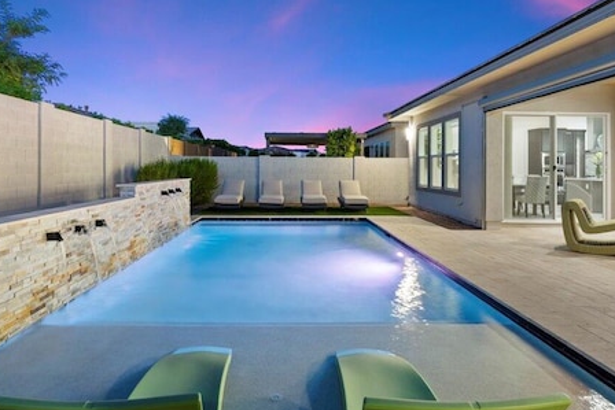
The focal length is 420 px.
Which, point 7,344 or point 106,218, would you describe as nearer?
point 7,344

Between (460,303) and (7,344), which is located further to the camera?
(460,303)

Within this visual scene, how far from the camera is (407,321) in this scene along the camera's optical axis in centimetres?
436

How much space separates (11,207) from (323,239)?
567cm

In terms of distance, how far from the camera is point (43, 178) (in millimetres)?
7016

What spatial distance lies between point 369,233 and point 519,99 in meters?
4.05

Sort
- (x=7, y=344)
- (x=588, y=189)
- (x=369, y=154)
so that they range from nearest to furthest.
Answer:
(x=7, y=344), (x=588, y=189), (x=369, y=154)

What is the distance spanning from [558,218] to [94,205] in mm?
9807

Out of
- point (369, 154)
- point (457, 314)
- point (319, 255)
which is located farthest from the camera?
point (369, 154)

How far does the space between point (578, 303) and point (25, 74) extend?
1769 centimetres

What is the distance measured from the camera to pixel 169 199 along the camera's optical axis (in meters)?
8.40

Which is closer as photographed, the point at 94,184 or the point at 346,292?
the point at 346,292

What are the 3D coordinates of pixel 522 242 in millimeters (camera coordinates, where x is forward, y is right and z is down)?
(7815, 3824, 640)

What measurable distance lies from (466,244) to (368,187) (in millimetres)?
7219

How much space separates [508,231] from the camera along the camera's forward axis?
9104 mm

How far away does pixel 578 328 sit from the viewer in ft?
12.1

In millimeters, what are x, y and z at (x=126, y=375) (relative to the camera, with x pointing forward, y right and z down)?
(3006, -1265, 1181)

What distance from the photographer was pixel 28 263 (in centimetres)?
379

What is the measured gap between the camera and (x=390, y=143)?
715 inches

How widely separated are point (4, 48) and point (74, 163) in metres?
9.89

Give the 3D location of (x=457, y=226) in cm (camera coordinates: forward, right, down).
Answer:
(970, 335, 47)

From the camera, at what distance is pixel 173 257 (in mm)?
7453

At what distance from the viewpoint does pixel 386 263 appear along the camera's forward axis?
6.90 metres
